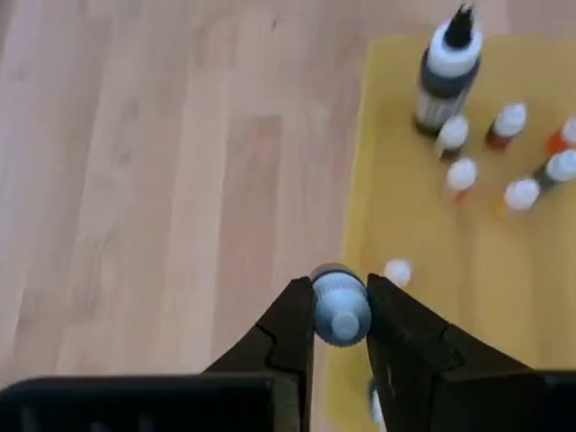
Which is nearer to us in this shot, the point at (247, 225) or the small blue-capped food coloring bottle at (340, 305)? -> Looking at the point at (247, 225) and the small blue-capped food coloring bottle at (340, 305), what sits nearer the lens is the small blue-capped food coloring bottle at (340, 305).
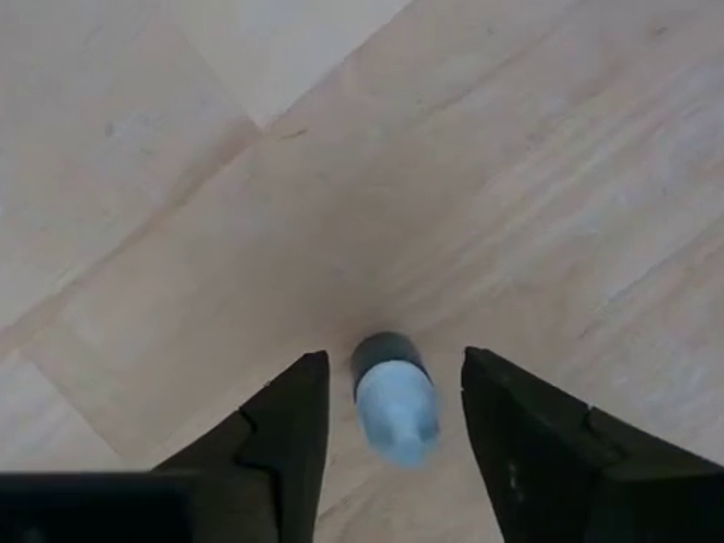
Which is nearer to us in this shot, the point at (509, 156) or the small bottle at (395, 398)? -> Looking at the point at (509, 156) and the small bottle at (395, 398), what sits nearer the lens is the small bottle at (395, 398).
